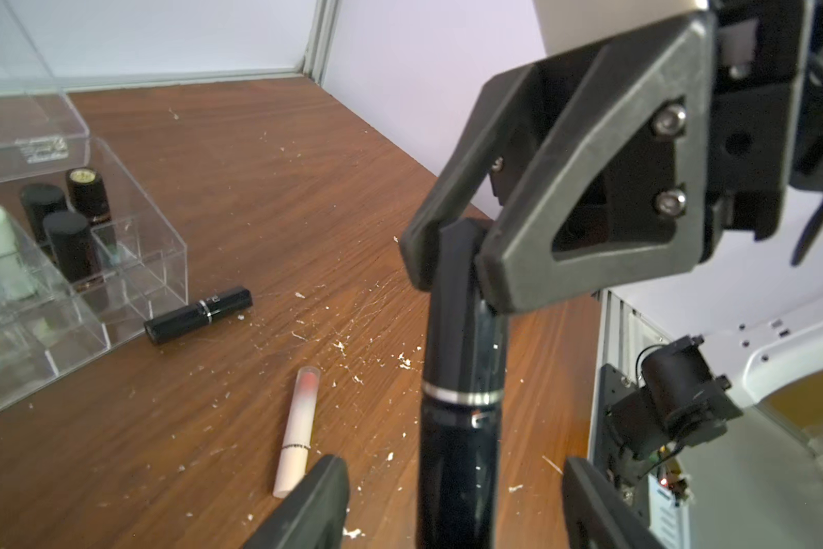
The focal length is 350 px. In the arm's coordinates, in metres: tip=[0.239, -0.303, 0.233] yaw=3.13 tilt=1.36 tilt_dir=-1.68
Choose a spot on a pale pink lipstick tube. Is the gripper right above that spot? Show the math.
Pale pink lipstick tube: at (296, 446)
Where the gripper would land: (450, 463)
Offset right in the image ≈ -0.033 m
Offset up in the image ≈ 0.076 m
Image right, in the arm's axes = (cos(yaw), sin(yaw)) = (cos(3.13), sin(3.13)) = (-1.000, 0.012)
Image up, in the arm's axes = (-sin(yaw), cos(yaw)) = (-0.012, -1.000)
Move = offset right × image right + offset up × image up = -0.033 × (-1.000, 0.012) + 0.076 × (-0.012, -1.000) = (0.032, -0.076) m
New position = tip + move = (0.239, -0.303) + (0.032, -0.076) = (0.271, -0.379) m
Distance to move = √(0.032² + (-0.076)²) = 0.082 m
Lined up (within 0.02 m)? 0.082 ≥ 0.02, so no
